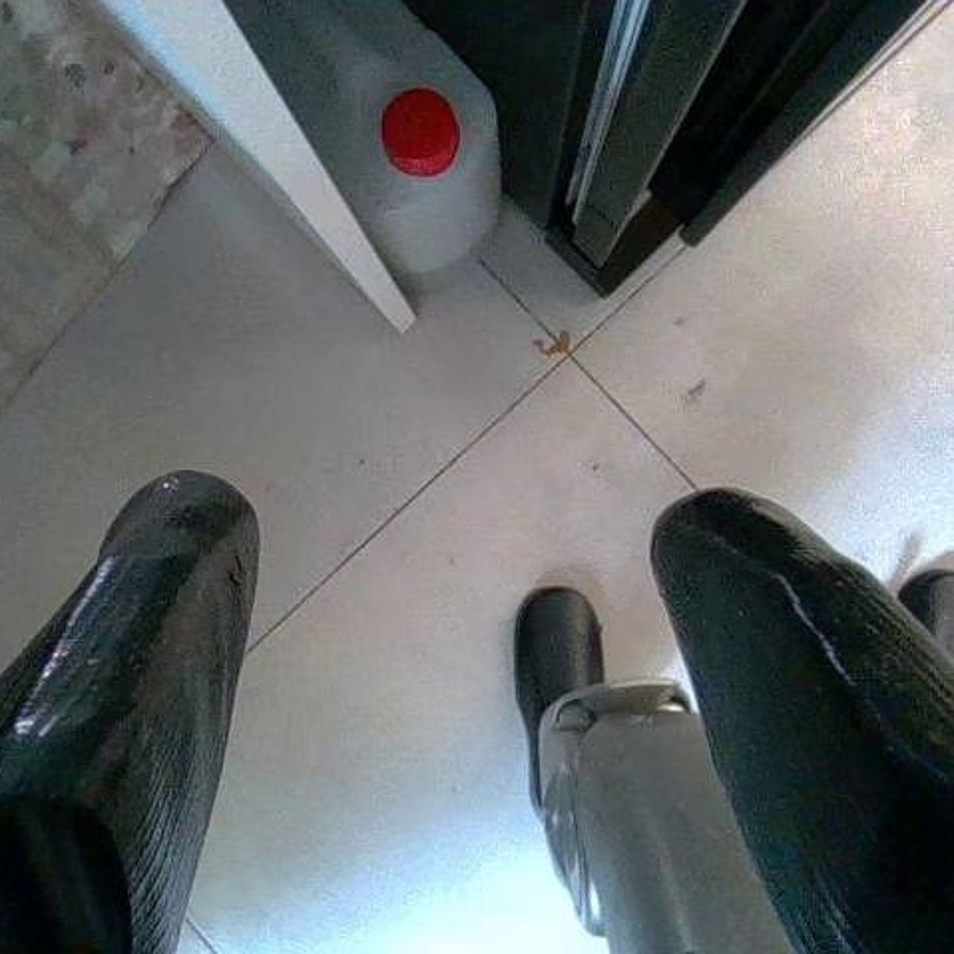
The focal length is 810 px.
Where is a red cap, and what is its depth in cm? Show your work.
Pixel: (405, 148)
Opposite edges: (381, 133), (459, 133)
Size in pixels = 459 - 381 = 78 px
Real size ≈ 4.4 cm
Distance = focal length · real size / size in pixels = 810 · 4.4 / 78 = 45.7 cm
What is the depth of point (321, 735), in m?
0.68
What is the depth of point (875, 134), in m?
0.62
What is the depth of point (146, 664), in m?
0.06
